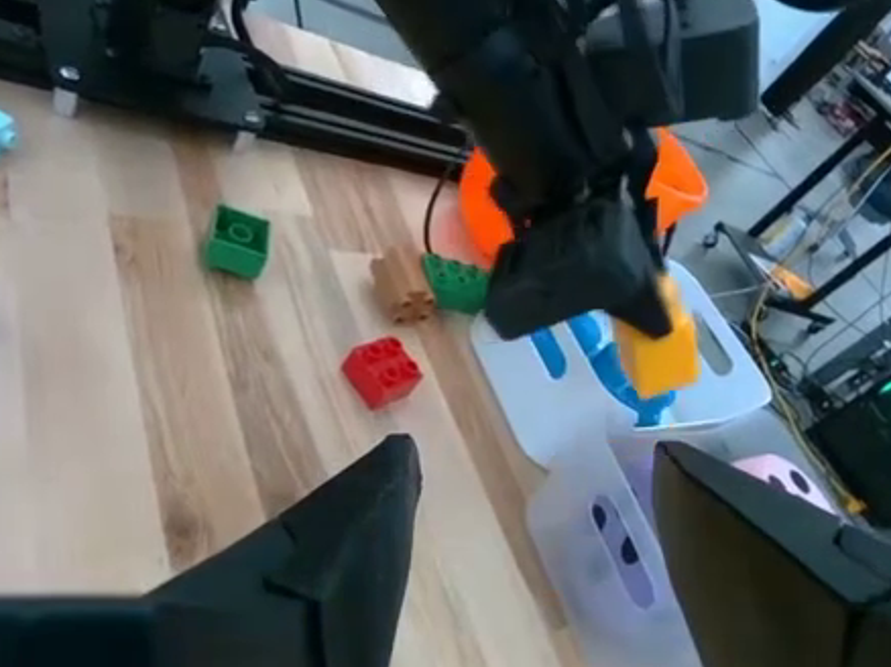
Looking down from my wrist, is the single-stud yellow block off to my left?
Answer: No.
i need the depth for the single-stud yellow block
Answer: 0.24 m.
